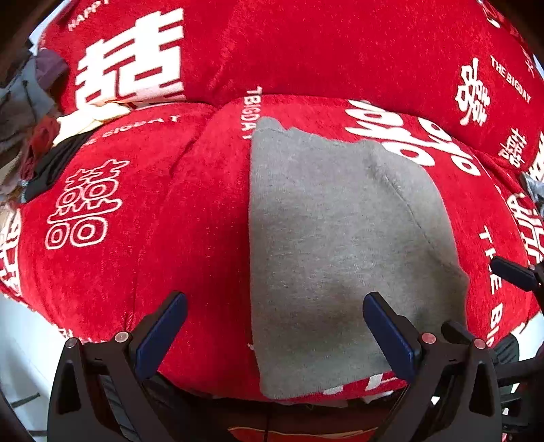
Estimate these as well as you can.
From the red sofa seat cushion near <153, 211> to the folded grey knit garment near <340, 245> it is 239 mm.
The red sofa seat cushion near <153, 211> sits 253 mm from the camera.
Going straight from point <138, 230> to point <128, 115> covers 383 mm.
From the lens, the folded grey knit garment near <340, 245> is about 157 mm away.
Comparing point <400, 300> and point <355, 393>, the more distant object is point <355, 393>.
